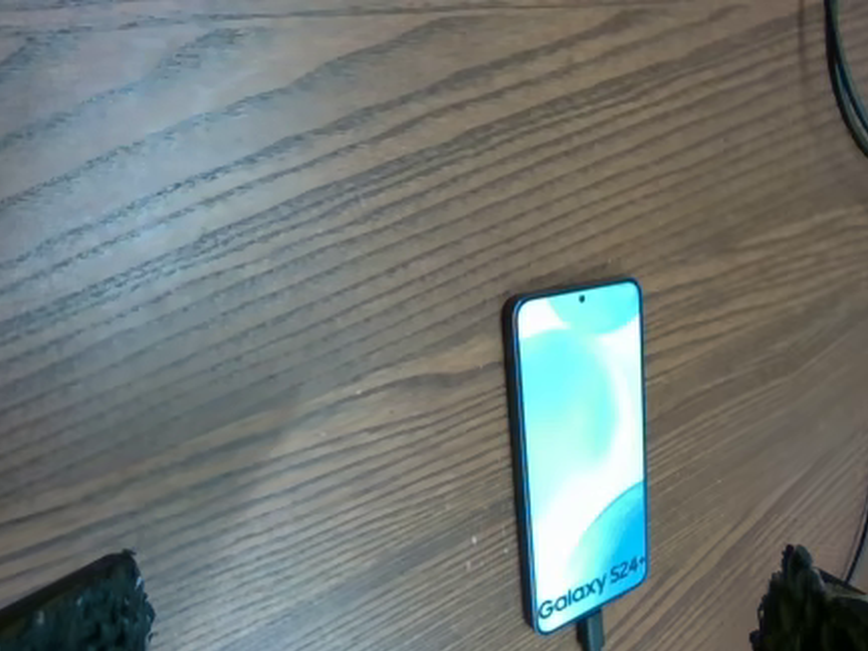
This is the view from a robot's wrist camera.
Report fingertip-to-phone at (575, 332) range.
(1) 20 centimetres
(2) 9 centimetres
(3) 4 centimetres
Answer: (1)
